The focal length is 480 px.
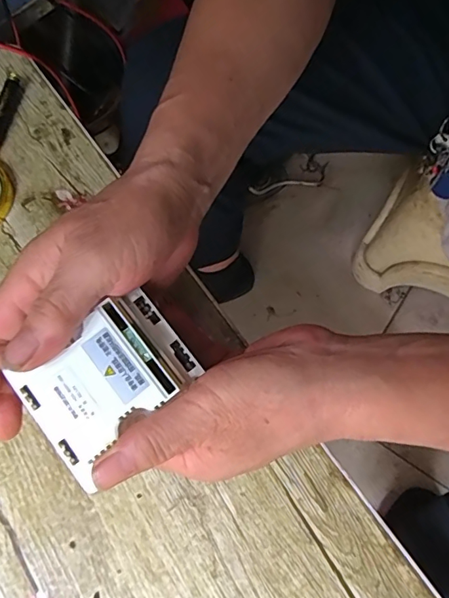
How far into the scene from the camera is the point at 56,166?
39.4cm

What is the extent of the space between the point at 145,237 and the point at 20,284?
0.070 m

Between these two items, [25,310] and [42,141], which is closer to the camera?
[25,310]

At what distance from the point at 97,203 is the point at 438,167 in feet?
1.358

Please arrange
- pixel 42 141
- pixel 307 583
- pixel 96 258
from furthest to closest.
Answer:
pixel 42 141
pixel 307 583
pixel 96 258

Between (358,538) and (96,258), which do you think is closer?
(96,258)

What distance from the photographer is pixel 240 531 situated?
304 millimetres

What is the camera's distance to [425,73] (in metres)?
0.438

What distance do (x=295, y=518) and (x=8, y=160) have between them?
0.350 m

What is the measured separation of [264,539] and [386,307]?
0.615 m

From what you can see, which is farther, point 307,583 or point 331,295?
point 331,295

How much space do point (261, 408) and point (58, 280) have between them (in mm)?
115

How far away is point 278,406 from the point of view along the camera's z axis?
232mm

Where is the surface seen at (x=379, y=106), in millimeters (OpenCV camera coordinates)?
(146, -182, 445)

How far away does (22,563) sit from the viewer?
304 millimetres

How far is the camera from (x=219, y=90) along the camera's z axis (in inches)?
11.76

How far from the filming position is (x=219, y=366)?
0.245m

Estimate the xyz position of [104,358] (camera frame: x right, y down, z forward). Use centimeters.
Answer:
(-6.1, 2.9, 24.6)

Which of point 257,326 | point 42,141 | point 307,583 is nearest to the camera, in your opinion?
point 307,583

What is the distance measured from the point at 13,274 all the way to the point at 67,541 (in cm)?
17.0

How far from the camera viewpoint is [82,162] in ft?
1.297

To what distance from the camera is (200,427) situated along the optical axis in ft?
0.772

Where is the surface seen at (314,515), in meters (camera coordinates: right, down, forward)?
(0.055, 0.132, 0.306)
